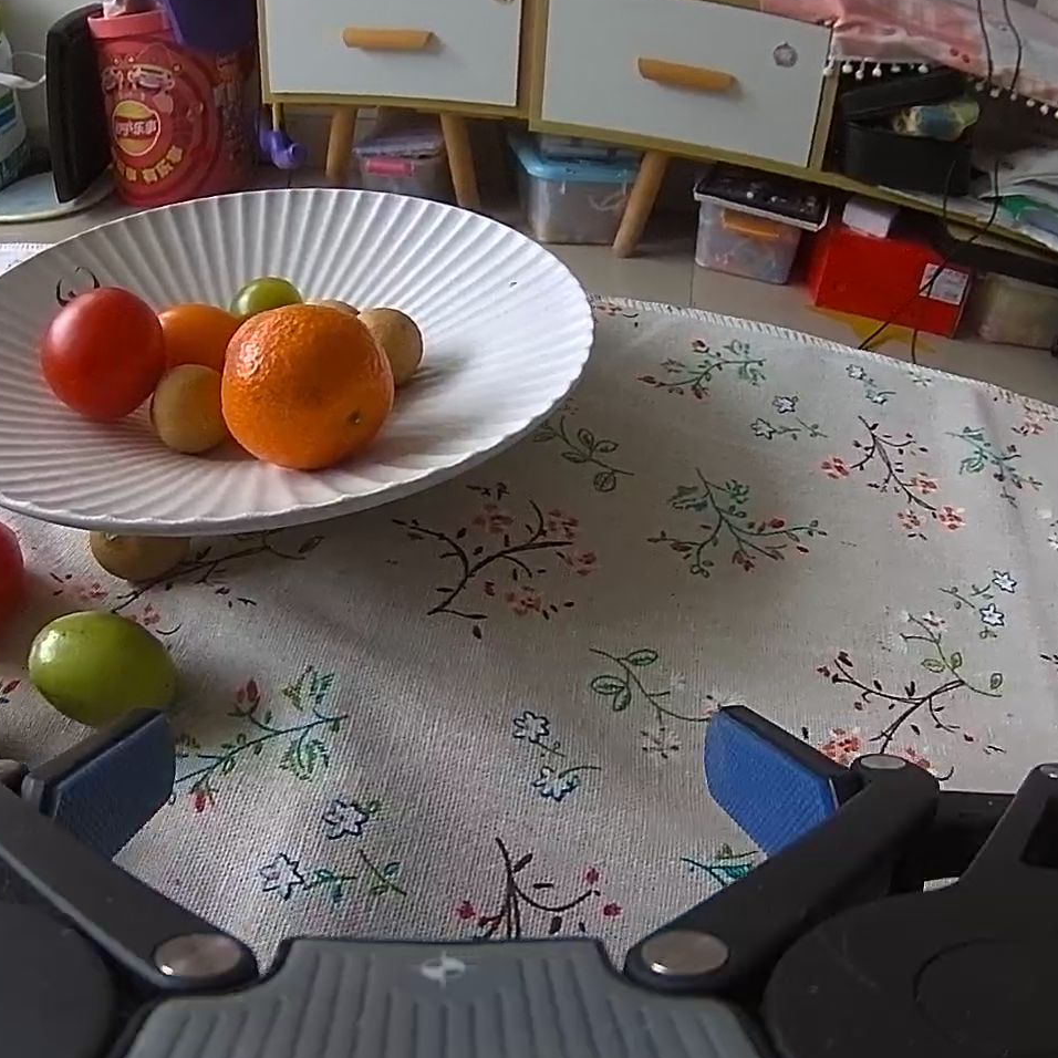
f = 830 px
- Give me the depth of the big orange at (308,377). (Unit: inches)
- 7.1 in
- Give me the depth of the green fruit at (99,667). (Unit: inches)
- 6.3 in
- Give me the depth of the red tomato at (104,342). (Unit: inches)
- 8.2 in
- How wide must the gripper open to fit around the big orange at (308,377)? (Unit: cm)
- 4.0 cm
